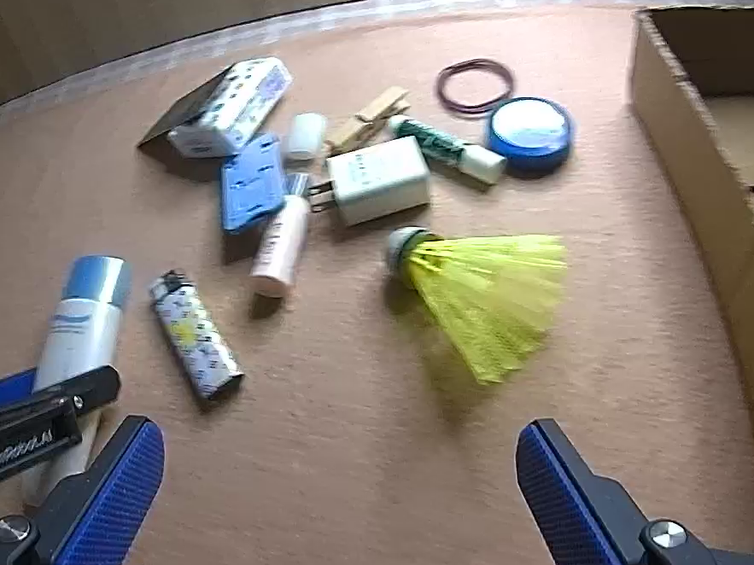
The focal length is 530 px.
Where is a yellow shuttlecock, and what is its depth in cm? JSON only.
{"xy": [493, 292], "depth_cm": 20.5}
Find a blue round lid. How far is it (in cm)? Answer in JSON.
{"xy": [527, 130], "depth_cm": 26.3}
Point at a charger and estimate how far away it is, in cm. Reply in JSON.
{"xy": [379, 180], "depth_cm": 25.7}
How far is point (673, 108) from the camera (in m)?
0.208
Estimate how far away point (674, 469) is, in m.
0.172
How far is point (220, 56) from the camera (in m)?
0.406
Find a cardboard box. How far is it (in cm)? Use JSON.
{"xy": [213, 119], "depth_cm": 30.3}
